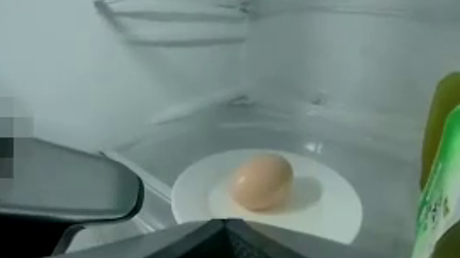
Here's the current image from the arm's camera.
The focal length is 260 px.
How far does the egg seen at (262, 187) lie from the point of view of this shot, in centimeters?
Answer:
Approximately 18.2cm.
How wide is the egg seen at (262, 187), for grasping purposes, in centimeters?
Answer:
4.5cm, roughly.
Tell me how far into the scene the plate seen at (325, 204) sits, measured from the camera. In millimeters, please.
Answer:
About 195mm.
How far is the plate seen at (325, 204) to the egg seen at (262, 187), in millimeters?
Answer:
60mm
